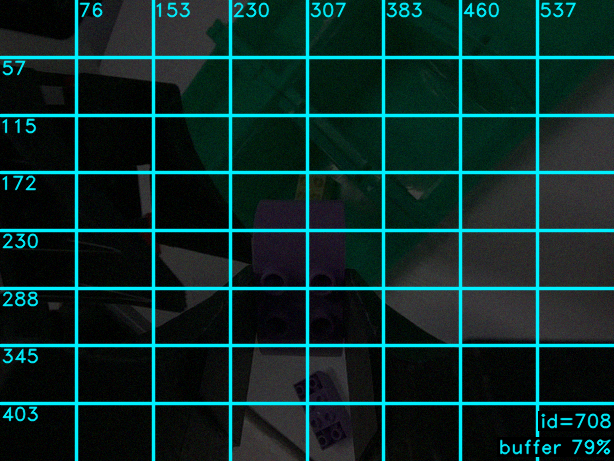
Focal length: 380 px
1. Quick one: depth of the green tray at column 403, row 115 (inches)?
14.5 inches.
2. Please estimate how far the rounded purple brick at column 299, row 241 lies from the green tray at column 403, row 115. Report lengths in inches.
10.9 inches.
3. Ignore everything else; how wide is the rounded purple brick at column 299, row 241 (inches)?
1.2 inches.
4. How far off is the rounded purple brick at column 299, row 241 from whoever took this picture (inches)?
5.3 inches.
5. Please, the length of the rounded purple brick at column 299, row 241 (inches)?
2.3 inches.
